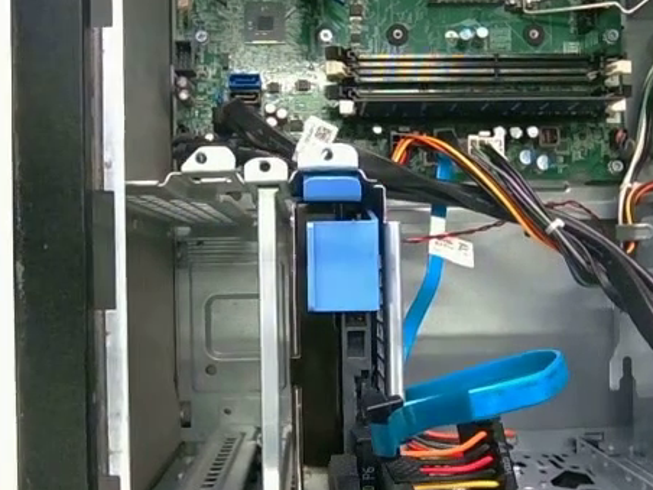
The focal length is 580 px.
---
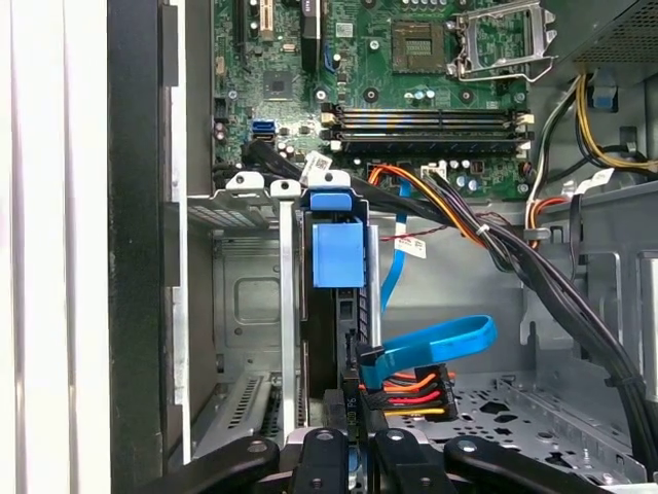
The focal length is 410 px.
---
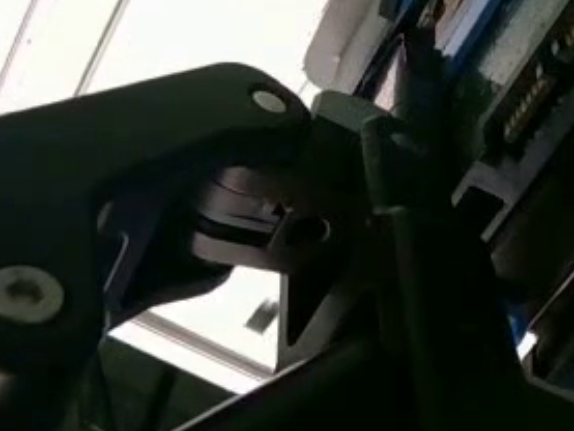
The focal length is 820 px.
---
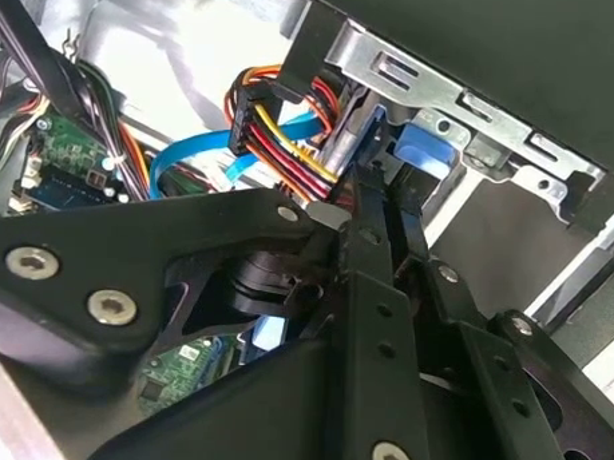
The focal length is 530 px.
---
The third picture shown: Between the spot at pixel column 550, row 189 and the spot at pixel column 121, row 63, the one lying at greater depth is the spot at pixel column 121, row 63.
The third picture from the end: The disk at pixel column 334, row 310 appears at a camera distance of 0.171 metres.
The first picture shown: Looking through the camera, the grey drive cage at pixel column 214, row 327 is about 0.317 metres away.
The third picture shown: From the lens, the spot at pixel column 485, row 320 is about 0.087 metres away.
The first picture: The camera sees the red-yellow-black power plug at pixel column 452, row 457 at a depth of 0.170 metres.
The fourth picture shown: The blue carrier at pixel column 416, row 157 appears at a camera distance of 0.151 metres.
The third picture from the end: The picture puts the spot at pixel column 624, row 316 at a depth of 0.227 metres.
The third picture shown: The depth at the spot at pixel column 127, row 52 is 0.282 metres.
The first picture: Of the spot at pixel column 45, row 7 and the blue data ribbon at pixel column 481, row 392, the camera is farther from the blue data ribbon at pixel column 481, row 392.
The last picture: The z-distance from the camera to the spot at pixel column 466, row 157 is 0.156 metres.
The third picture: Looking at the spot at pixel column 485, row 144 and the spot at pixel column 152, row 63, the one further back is the spot at pixel column 152, row 63.
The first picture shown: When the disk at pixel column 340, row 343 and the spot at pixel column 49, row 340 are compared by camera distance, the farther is the disk at pixel column 340, row 343.
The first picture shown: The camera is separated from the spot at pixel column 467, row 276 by 0.325 metres.
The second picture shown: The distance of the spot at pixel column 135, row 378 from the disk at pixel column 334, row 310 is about 0.079 metres.
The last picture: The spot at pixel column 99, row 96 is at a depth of 0.251 metres.
